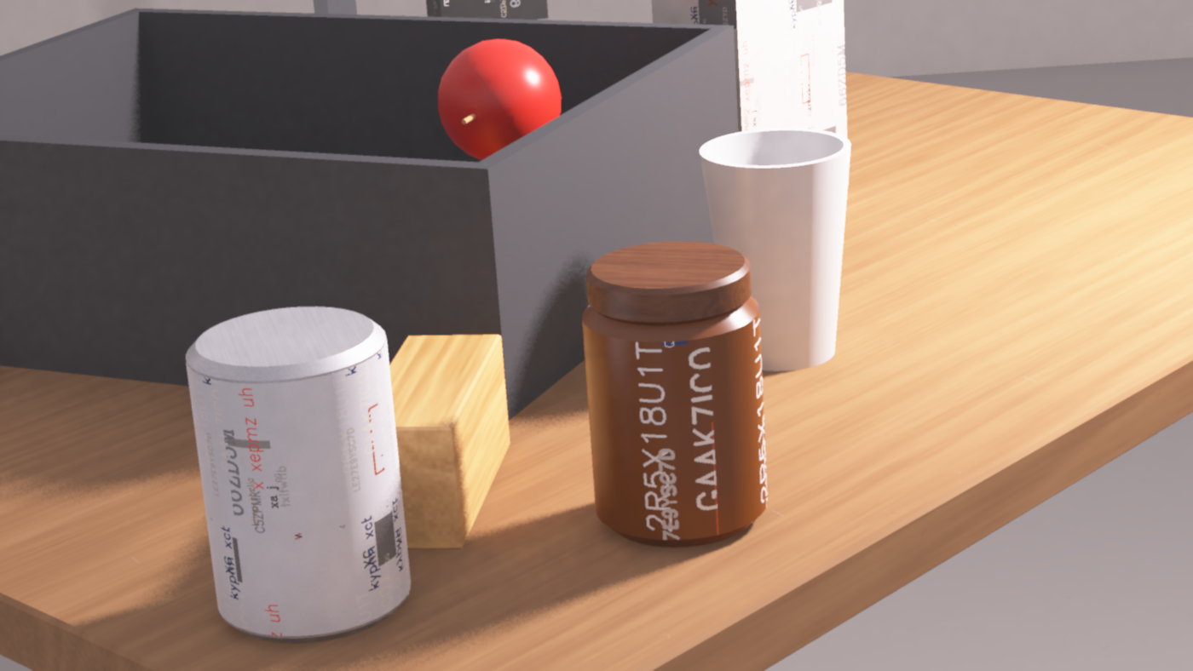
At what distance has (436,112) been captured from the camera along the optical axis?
1.36 meters

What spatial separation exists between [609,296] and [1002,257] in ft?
1.35

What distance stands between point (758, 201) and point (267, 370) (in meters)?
0.32

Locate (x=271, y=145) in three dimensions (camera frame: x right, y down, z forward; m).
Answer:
(-0.200, -0.117, 1.421)

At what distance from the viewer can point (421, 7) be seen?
4.64 metres

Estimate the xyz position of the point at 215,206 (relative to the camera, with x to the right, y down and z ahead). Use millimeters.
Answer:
(-180, -61, 1092)

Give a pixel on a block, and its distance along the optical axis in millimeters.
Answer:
[447, 432], 913 millimeters

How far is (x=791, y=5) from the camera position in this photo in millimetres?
1325

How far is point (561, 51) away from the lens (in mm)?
1317

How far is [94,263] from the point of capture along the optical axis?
113.4 cm

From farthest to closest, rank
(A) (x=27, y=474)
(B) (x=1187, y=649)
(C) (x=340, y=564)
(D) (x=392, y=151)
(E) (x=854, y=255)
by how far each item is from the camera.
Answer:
(B) (x=1187, y=649) > (D) (x=392, y=151) > (E) (x=854, y=255) > (A) (x=27, y=474) > (C) (x=340, y=564)

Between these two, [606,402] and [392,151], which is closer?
[606,402]

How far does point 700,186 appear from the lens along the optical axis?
1.25 m

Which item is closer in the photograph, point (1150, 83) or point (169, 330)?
point (169, 330)

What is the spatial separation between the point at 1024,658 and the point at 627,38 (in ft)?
3.93

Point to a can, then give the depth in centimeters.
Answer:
[300, 473], 83.4 centimeters

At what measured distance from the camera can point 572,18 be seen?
15.276 feet

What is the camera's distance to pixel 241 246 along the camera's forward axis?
1093mm

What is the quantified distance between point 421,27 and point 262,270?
30.3 cm
